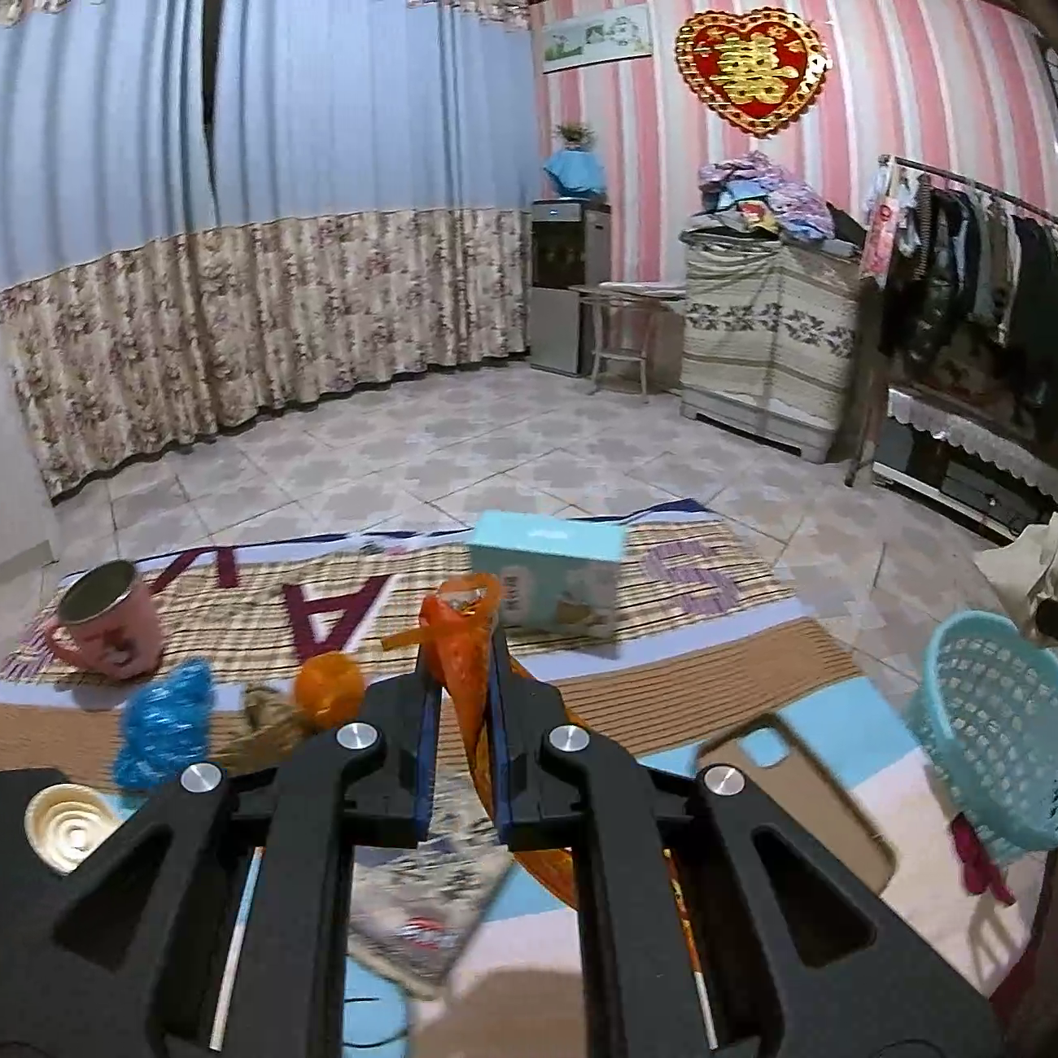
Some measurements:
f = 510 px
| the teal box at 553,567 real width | 4.0 inches. |
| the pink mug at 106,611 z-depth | 10.7 inches. |
